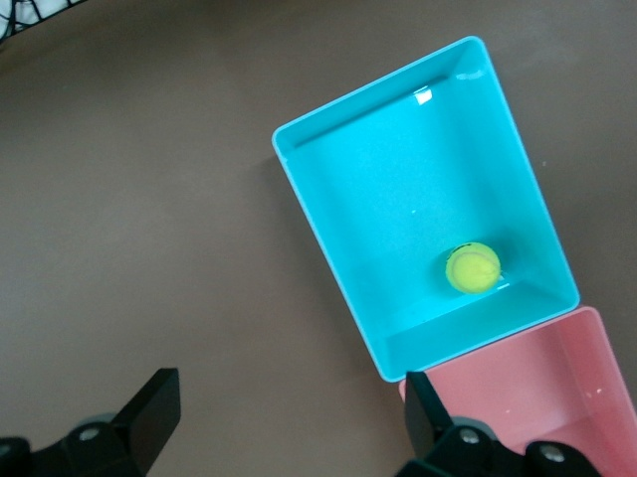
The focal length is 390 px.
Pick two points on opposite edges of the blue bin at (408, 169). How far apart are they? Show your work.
Real size ≈ 32.1 cm
Edges: (373, 82), (487, 343)
Size in the image = √((487 − 373)² + (343 − 82)²) = 285 px
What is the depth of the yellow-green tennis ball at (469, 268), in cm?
45.5
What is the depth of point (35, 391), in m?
0.579
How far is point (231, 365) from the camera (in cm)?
56.1
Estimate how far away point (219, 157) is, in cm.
51.7
